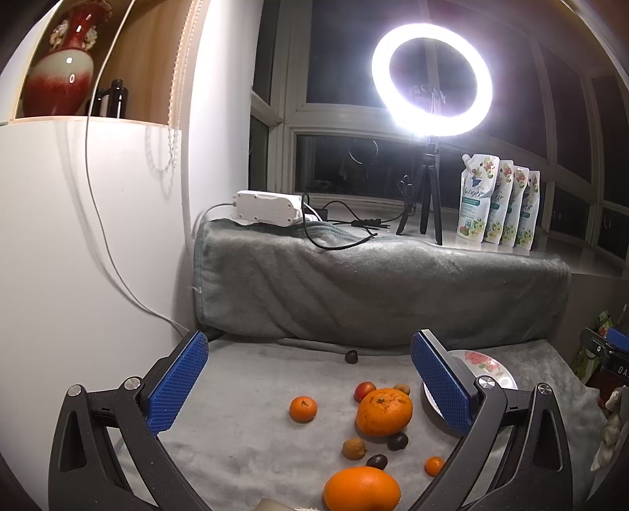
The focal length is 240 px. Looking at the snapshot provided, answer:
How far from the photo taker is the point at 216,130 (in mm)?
432

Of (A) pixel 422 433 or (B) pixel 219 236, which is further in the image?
(B) pixel 219 236

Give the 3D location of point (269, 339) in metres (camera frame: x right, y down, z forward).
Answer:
(-0.077, 0.147, 0.435)

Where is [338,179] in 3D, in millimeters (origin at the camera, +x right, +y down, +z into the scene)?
(140, -397, 1121)

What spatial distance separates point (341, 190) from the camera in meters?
1.141

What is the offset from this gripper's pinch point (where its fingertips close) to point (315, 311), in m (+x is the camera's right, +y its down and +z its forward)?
(0.010, 0.048, 0.266)

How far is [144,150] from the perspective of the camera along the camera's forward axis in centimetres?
25.9

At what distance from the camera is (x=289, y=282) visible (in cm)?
39.1

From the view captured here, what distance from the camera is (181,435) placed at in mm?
223

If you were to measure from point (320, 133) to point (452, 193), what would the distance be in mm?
719

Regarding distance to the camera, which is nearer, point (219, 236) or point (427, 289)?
point (427, 289)

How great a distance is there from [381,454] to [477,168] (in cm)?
63.3

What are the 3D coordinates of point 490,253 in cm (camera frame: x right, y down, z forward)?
(34.2, -1.5, 36.6)

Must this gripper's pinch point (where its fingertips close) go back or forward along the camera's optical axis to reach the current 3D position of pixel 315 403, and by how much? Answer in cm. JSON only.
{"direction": "forward", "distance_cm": 15.9}

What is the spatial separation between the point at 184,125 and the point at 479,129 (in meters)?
1.295

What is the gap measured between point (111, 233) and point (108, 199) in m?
0.042

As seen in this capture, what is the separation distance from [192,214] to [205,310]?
177 mm

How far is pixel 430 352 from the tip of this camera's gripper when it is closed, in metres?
0.067

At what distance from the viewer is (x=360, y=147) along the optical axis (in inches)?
41.02

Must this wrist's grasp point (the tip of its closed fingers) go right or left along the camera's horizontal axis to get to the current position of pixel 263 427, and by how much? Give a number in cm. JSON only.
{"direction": "left", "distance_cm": 6.1}

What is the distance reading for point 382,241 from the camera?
38.5cm

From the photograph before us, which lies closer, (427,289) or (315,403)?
(315,403)

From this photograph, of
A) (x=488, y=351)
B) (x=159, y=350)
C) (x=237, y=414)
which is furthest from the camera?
(x=488, y=351)

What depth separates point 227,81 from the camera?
1.383 ft

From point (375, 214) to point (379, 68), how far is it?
736mm

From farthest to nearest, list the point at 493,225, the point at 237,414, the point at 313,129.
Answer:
1. the point at 313,129
2. the point at 493,225
3. the point at 237,414

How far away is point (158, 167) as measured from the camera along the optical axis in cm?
29.7
